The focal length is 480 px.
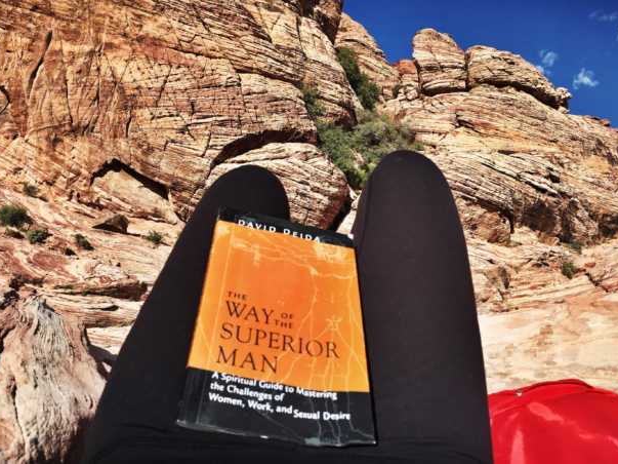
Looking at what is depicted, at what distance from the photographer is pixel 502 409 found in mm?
2432

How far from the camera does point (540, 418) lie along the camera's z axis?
2221mm

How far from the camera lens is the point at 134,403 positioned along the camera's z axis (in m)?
1.17

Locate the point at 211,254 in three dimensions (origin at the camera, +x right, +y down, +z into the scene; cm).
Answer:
(-28, 6, 141)

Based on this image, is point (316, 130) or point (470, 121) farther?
point (470, 121)

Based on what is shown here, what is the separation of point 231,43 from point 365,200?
1536 cm

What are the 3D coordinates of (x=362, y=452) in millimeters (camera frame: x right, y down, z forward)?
(127, 520, 1128)

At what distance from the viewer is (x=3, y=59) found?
1342 centimetres

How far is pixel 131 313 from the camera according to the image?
790cm

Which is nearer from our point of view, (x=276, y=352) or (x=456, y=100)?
(x=276, y=352)

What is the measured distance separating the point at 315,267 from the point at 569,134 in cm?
2521

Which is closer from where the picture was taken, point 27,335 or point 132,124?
point 27,335

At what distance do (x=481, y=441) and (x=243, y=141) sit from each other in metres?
14.0

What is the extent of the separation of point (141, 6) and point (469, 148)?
45.9 ft

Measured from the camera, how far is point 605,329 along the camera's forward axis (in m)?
5.87

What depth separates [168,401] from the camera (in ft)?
3.83

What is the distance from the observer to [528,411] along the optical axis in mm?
2278

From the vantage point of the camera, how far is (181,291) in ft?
4.56

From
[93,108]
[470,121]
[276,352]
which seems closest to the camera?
[276,352]

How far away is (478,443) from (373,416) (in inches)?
10.3

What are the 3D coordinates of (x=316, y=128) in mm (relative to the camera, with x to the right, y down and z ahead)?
(268, -3555, 16526)

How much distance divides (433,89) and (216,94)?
14653mm

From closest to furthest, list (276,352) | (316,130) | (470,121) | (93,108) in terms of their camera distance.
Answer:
(276,352)
(93,108)
(316,130)
(470,121)
